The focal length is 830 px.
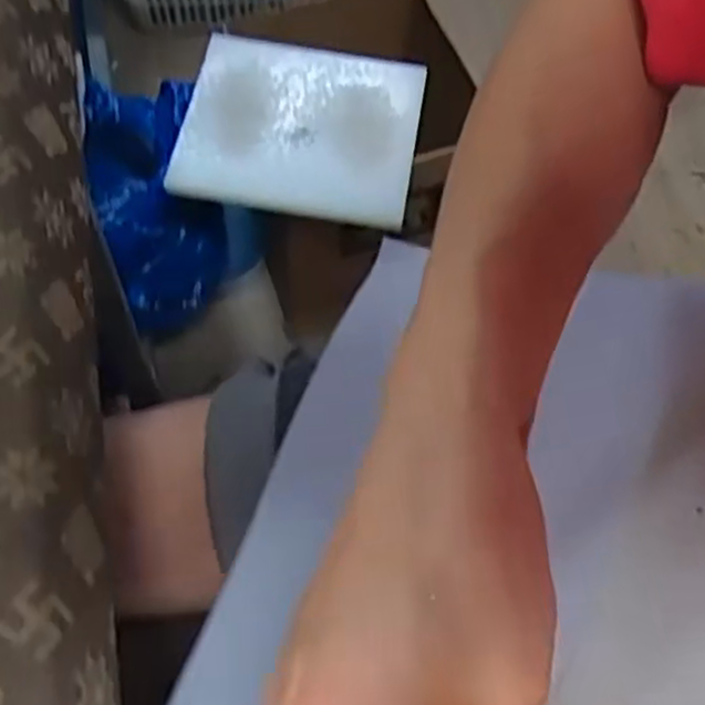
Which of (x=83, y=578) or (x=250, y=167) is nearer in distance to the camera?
(x=83, y=578)

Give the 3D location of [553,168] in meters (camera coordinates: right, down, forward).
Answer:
(0.072, -0.066, 0.294)

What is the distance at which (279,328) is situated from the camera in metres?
1.160

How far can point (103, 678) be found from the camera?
29.6 cm

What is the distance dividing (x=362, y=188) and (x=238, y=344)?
1.236ft

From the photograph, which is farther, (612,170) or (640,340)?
(640,340)

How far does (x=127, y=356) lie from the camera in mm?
897

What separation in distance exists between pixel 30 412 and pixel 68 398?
17 mm

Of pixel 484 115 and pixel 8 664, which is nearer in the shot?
pixel 8 664

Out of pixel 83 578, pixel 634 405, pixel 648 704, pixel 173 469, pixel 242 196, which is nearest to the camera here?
pixel 648 704

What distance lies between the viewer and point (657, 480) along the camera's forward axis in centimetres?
33.4

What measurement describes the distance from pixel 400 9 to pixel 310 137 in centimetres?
26.3

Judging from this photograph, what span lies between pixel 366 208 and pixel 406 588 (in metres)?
0.635

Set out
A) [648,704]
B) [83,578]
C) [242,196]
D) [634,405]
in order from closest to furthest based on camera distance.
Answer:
[648,704], [83,578], [634,405], [242,196]

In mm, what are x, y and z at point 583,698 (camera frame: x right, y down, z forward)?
(72, 107, 274)

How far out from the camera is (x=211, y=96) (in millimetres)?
862

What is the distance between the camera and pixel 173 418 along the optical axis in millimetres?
453

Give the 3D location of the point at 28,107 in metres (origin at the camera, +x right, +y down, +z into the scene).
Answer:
(-0.147, -0.111, 0.368)

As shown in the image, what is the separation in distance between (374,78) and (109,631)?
68.3 cm

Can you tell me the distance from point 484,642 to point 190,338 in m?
0.928

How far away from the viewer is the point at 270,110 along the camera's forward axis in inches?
33.31

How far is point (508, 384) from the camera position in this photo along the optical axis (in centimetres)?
24.9

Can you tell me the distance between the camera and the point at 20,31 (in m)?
0.386
